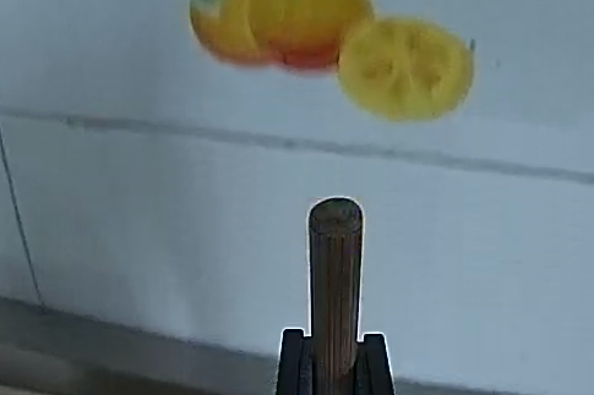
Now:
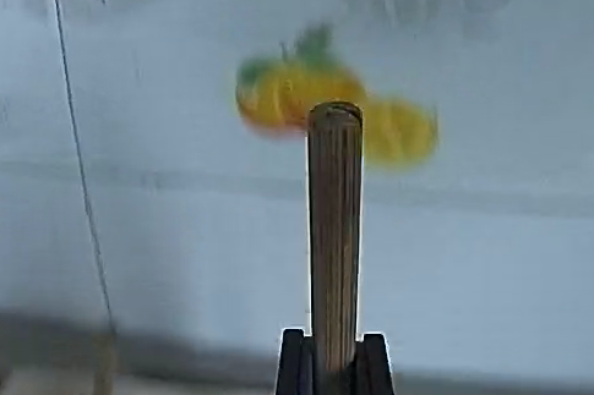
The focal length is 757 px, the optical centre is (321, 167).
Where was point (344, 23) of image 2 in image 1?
out of view
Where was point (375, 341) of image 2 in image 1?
on the gripper
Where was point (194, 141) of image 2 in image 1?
[134, 71]
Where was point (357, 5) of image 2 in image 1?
out of view
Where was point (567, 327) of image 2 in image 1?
out of view
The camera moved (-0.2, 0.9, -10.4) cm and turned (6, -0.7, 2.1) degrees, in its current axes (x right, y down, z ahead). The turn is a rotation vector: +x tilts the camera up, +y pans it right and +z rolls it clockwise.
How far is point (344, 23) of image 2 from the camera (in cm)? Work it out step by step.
In image 1: out of view, so can't triangulate
Depth by eye ~ 33.8 cm
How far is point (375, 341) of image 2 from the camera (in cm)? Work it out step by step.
In image 1: it moves with the camera, so can't triangulate
Depth by eye ~ 11.8 cm
